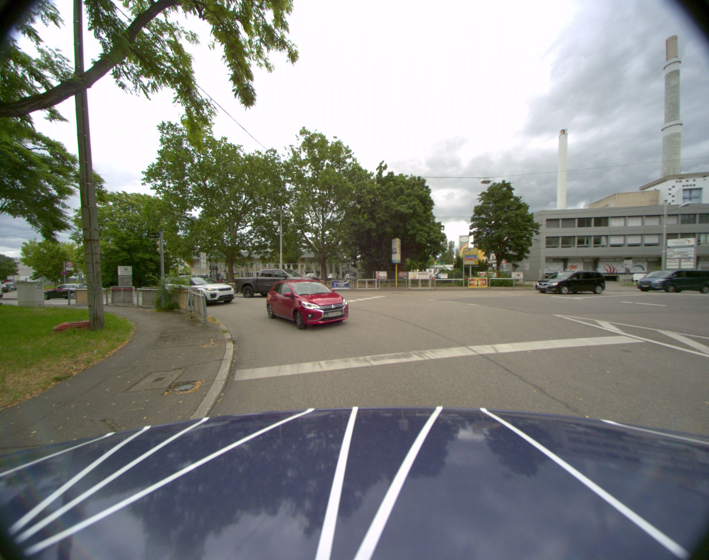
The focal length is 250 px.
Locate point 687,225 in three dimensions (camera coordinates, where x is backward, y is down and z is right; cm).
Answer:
(-4063, -927, 5405)

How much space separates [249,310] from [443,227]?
23269mm

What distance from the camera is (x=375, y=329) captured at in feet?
25.4

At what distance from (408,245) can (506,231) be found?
9.91 metres

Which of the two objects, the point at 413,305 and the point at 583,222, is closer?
the point at 413,305

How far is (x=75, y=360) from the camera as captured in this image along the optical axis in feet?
15.5

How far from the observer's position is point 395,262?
2617cm

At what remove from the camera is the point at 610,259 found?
148ft

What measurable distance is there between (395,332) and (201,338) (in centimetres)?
558

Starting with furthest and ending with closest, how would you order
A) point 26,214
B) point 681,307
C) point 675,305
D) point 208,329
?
point 675,305
point 681,307
point 26,214
point 208,329

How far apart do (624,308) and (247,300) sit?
19473 millimetres

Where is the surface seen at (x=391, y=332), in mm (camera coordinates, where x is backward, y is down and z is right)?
(-7236, 1445, 1020)

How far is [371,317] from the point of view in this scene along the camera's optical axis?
9812 millimetres

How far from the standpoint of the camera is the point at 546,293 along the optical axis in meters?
18.2

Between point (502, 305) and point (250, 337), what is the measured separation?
11434mm

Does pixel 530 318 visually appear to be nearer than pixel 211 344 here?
No

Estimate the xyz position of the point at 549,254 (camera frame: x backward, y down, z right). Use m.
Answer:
(-43.85, -5.05, 34.17)

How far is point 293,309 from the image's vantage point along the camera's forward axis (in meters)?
7.68

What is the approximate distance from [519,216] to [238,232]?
3556 cm

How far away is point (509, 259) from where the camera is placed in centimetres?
2833

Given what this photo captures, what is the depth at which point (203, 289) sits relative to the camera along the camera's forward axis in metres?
13.0

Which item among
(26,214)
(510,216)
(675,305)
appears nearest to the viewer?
(26,214)
